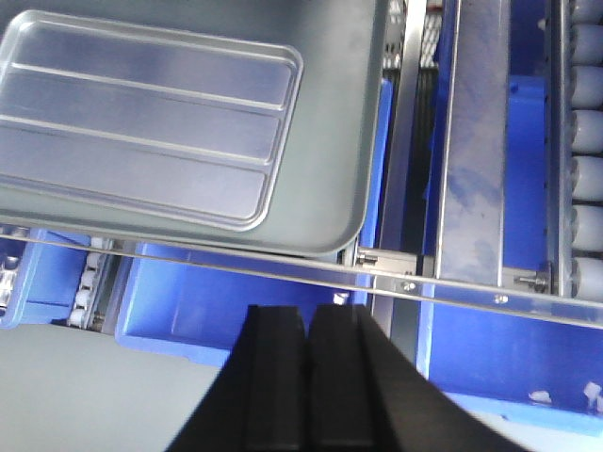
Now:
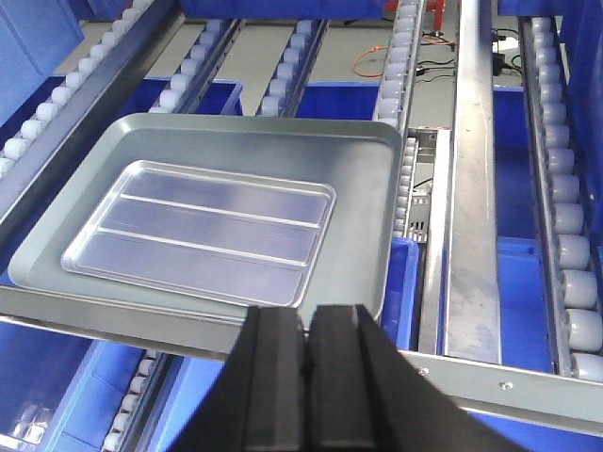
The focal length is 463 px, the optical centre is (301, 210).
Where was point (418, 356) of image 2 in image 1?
[408, 283]
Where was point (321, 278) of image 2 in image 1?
[289, 181]
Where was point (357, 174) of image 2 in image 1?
[329, 29]
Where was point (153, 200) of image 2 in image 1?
[58, 70]
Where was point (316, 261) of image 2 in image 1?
[282, 157]
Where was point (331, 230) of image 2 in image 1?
[298, 112]
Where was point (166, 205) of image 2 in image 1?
[77, 79]
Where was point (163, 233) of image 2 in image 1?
[79, 120]
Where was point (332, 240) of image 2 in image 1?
[299, 128]
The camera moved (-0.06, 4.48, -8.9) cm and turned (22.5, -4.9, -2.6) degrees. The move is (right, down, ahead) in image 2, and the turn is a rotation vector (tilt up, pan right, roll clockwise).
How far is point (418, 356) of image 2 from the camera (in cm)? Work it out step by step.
Same point in image 1: (408, 283)
Lens distortion: small
Corrected for the turn = (408, 283) rotated by (-22.5, 4.9, 2.6) degrees = (464, 506)
Shift in y = 506 - 356 = 150 px
Pixels from centre = 506 - 210 = 296 px
Depth = (focal length * move down - pixels from centre * move ahead) / shift = (463 * 4.48 - 296 * (-8.9)) / 150 = (2074.24 - (-2634.4)) / 150 = 4708.64 / 150 = 31.4 cm
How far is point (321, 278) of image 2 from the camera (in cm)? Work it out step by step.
Same point in image 1: (289, 181)
Lens distortion: small
Corrected for the turn = (289, 181) rotated by (-22.5, 4.9, 2.6) degrees = (327, 369)
Shift in y = 369 - 278 = 91 px
Pixels from centre = 369 - 210 = 159 px
Depth = (focal length * move down - pixels from centre * move ahead) / shift = (463 * 4.48 - 159 * (-8.9)) / 91 = (2074.24 - (-1415.1)) / 91 = 3489.34 / 91 = 38.3 cm
